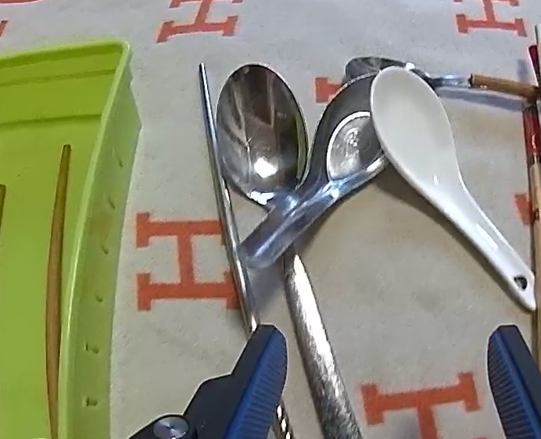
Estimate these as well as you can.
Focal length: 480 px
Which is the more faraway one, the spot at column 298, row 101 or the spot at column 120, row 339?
spot at column 298, row 101

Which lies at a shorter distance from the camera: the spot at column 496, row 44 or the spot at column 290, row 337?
spot at column 290, row 337

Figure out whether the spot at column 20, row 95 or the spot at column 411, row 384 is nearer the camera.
spot at column 411, row 384

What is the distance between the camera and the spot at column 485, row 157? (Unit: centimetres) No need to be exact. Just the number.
21

